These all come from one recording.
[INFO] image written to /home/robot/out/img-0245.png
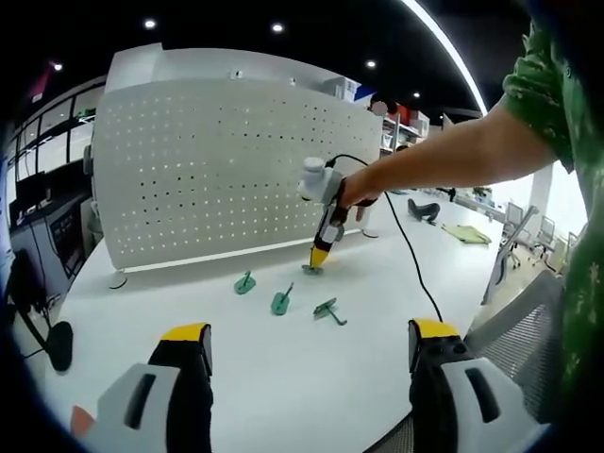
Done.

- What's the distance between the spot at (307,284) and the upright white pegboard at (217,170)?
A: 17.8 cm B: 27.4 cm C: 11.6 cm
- B
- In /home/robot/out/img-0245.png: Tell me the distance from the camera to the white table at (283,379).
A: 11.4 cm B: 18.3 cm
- B
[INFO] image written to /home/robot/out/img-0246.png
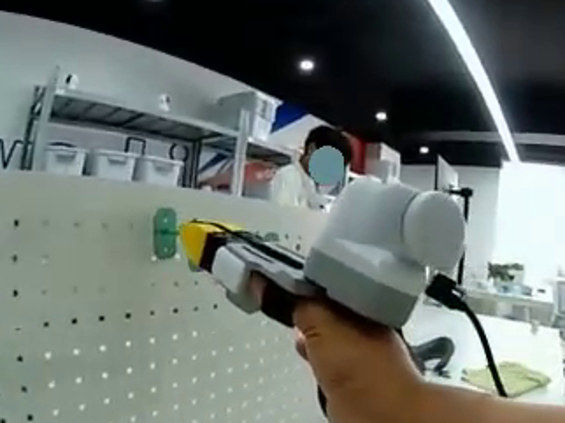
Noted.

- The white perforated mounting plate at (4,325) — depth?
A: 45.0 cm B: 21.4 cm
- B
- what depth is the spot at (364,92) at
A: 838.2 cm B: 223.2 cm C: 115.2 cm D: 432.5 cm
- D
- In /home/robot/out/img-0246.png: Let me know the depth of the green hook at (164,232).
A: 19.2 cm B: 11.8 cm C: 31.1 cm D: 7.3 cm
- C
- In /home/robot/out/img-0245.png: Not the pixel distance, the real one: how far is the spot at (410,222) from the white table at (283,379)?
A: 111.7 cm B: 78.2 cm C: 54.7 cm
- B
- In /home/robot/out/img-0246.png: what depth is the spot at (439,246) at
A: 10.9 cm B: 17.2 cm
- B
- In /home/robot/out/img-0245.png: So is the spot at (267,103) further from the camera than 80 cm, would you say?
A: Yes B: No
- B
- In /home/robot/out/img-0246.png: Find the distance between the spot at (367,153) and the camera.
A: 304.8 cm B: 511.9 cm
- B
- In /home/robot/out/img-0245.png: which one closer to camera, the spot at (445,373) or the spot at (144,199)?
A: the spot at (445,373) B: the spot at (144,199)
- A
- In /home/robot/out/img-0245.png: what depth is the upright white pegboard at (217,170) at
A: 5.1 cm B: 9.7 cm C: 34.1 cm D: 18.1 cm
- C
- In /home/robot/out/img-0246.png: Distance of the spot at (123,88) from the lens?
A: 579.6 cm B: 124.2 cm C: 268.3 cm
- C
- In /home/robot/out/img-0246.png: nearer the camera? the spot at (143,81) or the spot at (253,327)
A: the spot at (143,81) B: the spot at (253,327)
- B
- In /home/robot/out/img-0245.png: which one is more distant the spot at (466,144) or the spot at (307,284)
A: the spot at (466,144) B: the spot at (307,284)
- B
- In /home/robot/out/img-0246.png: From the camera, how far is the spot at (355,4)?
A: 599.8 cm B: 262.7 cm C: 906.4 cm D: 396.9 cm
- B
